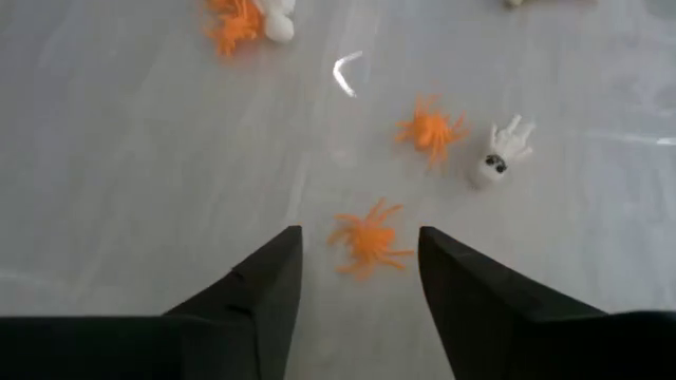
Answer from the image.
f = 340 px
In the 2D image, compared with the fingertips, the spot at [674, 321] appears lower.
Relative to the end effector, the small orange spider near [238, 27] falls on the left.
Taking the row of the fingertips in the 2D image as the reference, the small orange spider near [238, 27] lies above it.
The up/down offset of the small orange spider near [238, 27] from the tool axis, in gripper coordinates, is 70 millimeters up.
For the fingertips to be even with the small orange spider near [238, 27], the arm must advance 81 millimeters.
